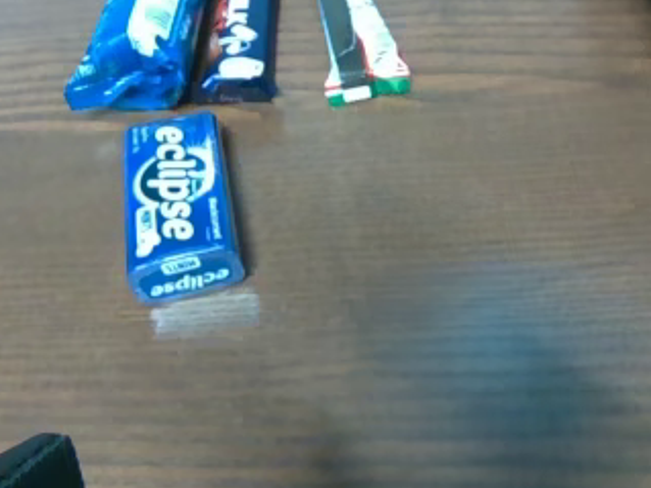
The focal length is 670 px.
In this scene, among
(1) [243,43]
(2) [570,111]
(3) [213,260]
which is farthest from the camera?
(1) [243,43]

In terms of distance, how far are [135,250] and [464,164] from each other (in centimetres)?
13.6

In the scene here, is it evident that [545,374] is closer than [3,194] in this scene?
Yes

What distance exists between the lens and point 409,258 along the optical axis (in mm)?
253

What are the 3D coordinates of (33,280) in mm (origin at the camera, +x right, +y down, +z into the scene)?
(-113, 14, 268)

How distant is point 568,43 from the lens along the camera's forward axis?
31.8 cm

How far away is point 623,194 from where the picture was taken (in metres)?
0.259

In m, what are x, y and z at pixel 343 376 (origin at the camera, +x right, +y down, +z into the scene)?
(0.007, 0.045, 0.227)

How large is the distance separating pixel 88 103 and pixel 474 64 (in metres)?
0.181

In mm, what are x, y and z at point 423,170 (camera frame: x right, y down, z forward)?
(42, -31, 279)

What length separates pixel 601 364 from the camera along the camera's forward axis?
0.218 metres

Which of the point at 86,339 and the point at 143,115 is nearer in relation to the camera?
the point at 86,339

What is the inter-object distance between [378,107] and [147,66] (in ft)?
0.340

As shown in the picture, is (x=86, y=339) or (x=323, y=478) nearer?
(x=323, y=478)

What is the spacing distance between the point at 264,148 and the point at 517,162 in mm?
111

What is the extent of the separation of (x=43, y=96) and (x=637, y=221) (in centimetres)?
28.1

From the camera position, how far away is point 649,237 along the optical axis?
0.246 meters

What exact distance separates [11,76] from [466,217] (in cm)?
24.4

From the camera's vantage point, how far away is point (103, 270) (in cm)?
26.7

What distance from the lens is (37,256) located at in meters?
0.275

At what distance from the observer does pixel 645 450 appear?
7.85 inches

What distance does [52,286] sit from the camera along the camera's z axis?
0.869 ft

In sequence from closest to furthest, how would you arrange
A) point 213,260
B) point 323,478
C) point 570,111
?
point 323,478, point 213,260, point 570,111
